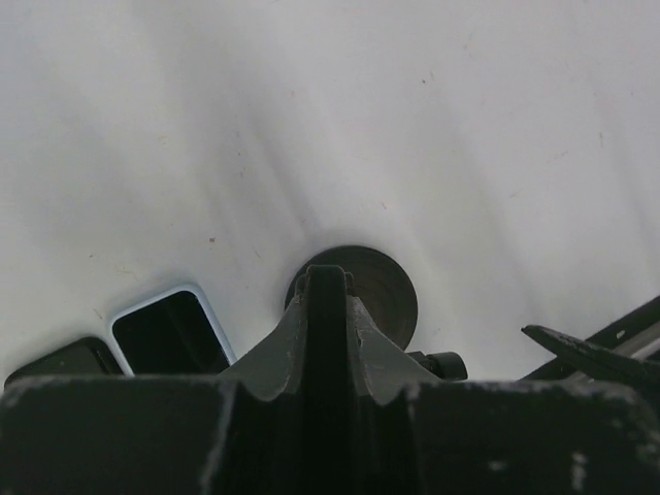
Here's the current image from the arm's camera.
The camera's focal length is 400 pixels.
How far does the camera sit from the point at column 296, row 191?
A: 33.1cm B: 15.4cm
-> A: 33.1cm
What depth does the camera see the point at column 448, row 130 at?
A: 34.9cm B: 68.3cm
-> A: 34.9cm
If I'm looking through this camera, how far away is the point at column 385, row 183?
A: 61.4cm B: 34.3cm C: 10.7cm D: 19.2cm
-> B: 34.3cm
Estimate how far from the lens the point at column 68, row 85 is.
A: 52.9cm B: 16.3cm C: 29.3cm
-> C: 29.3cm
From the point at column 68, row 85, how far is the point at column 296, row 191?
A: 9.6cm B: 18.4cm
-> B: 18.4cm
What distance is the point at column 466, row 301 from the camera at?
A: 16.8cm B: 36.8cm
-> B: 36.8cm
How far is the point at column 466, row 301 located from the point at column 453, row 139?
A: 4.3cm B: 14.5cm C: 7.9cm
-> B: 14.5cm
